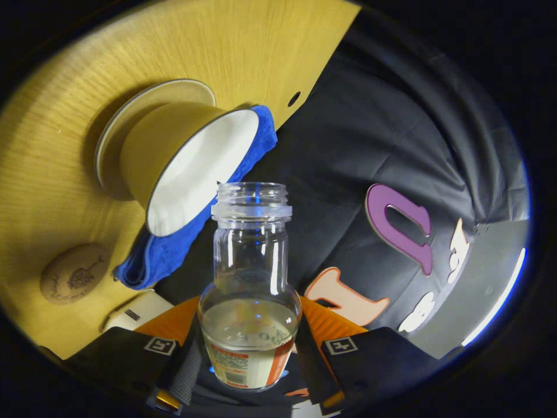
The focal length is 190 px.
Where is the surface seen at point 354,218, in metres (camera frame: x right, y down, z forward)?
(0.212, 0.028, 0.483)

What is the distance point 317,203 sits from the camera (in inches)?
18.91

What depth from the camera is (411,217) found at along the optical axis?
47.7cm

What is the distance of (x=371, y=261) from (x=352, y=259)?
0.218 ft

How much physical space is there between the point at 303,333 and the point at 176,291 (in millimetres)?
460

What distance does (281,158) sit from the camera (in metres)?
0.497

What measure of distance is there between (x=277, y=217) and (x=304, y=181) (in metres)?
0.423

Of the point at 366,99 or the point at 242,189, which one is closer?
the point at 242,189

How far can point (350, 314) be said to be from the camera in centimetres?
42.0

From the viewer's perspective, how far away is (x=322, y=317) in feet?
0.303

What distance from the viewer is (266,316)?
77 millimetres

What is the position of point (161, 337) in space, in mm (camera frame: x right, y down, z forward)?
(-54, 72, 56)

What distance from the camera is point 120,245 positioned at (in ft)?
0.557

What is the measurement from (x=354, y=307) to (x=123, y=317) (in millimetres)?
553

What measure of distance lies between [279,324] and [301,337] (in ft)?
0.061

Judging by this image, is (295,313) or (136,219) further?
(136,219)

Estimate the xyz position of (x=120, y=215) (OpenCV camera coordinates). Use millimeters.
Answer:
(-170, 6, 149)

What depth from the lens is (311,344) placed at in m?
0.066

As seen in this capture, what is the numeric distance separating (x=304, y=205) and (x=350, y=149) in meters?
0.222

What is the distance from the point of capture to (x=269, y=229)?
8.5 cm

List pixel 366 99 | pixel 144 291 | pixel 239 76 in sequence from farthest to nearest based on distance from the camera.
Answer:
1. pixel 366 99
2. pixel 144 291
3. pixel 239 76

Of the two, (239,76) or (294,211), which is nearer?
(239,76)

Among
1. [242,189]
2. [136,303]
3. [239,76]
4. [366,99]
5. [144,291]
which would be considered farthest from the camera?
[366,99]
